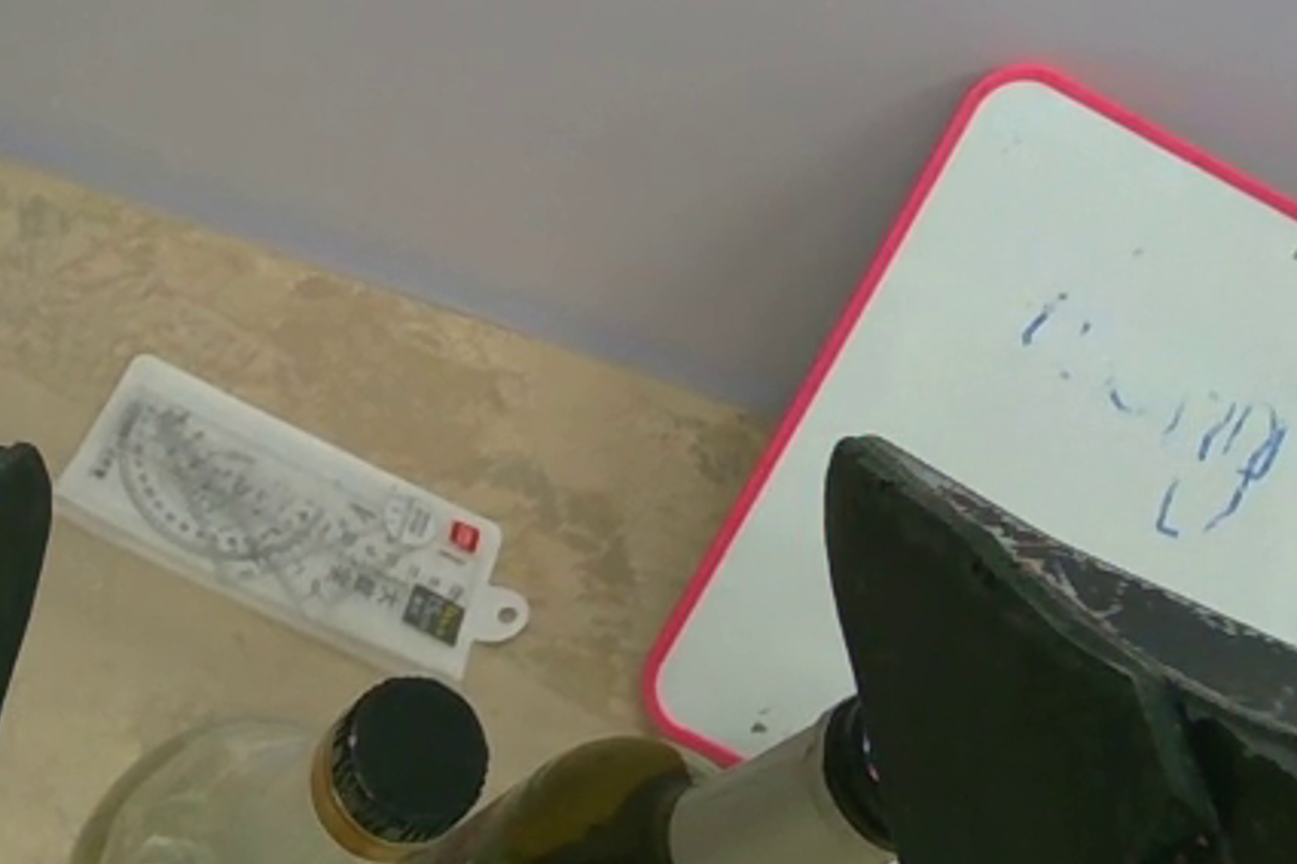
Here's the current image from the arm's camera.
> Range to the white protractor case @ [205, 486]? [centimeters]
52.9
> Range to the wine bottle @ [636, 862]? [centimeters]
28.8
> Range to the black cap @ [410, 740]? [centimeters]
23.9
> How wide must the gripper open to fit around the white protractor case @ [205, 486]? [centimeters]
7.5
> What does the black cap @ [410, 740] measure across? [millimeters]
28
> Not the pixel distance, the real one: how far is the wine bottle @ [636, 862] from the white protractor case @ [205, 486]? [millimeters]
286
